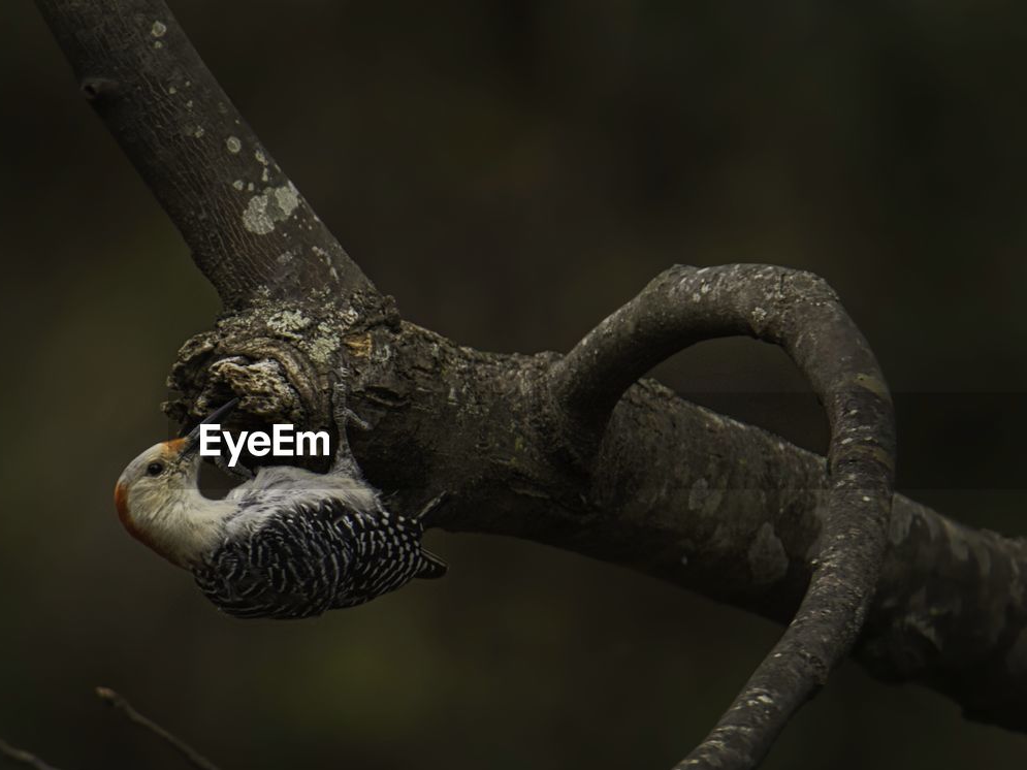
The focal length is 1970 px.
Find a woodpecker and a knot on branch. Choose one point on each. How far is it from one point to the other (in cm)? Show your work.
Woodpecker: pixel (273, 528), depth ≈ 81.3 cm
Knot on branch: pixel (267, 362), depth ≈ 74.1 cm
Offset across the image ≈ 6.6 cm
Depth offset = 81.3 - 74.1 = 7.2 cm
Distance = √(offset across the image² + depth offset²) = √(6.6² + 7.2²) = 9.8 cm
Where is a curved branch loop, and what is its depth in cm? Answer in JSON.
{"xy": [845, 514], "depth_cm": 60.8}
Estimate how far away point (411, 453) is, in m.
0.776
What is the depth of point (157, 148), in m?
0.787
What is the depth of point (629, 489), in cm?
83.4
